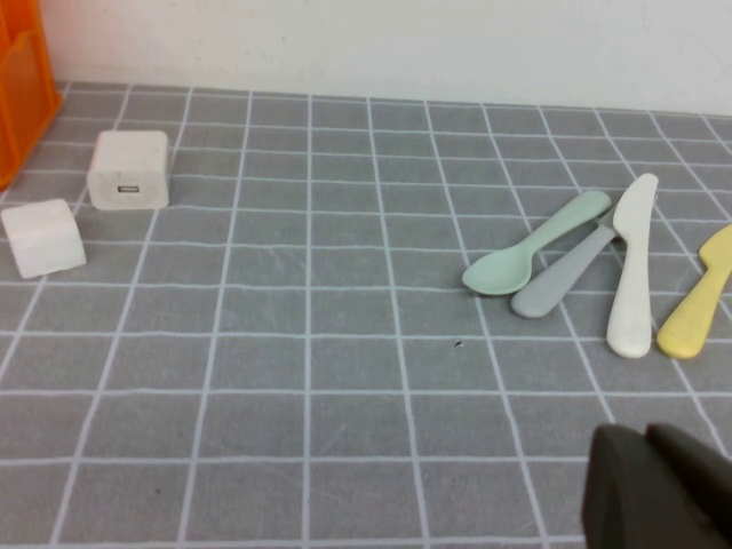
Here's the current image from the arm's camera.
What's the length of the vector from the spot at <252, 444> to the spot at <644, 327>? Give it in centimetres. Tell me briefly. Somewhere around 25.4 cm.
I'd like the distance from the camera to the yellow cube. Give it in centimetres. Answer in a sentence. I can't spot any yellow cube.
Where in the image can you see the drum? No drum in view, so I can't say.
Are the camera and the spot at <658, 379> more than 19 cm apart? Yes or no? yes
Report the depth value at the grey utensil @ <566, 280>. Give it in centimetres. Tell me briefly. Close to 46.5 cm.
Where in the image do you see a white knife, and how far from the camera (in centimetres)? <631, 269>, 47.9 cm
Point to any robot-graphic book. I can't spot any robot-graphic book.
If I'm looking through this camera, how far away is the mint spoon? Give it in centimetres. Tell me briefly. Depth: 48.3 cm.
